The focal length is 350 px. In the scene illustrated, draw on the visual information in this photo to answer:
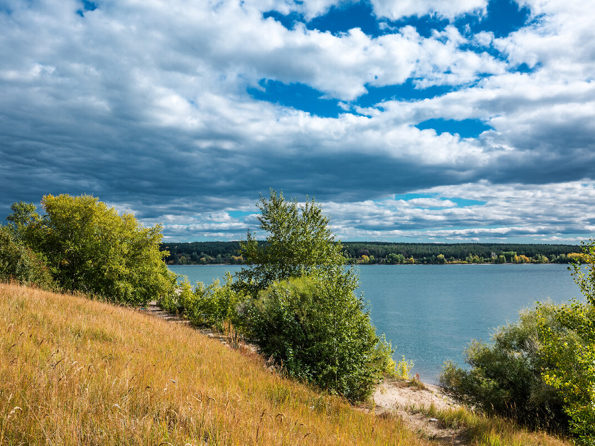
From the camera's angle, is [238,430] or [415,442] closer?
[238,430]

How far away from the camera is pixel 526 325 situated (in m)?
18.9

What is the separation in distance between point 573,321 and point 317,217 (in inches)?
683

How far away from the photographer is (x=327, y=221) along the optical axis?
1063 inches

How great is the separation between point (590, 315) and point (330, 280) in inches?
352

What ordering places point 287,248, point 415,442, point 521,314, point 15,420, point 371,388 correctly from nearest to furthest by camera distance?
point 15,420 → point 415,442 → point 371,388 → point 521,314 → point 287,248

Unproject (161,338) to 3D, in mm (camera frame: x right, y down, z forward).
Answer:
(-3816, 3262, 9651)

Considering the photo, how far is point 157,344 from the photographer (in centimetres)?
862

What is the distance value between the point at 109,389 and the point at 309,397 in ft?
15.0

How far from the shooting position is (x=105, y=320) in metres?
9.97

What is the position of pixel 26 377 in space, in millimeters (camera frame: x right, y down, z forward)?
(-3366, 1925, 4217)

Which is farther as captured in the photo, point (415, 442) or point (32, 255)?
point (32, 255)

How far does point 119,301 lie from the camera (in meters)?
29.8

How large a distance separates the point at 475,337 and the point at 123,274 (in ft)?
139

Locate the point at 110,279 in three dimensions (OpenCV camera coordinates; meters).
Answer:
(-16.91, 5.15, 30.93)

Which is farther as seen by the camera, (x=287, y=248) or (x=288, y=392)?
(x=287, y=248)

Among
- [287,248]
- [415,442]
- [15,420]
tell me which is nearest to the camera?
[15,420]

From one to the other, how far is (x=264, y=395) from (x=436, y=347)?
1574 inches

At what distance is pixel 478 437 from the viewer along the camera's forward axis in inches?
486

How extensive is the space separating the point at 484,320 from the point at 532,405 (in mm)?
42601

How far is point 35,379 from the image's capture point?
412 centimetres

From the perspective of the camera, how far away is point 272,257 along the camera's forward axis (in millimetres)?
25988

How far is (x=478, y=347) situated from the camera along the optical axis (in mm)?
19651
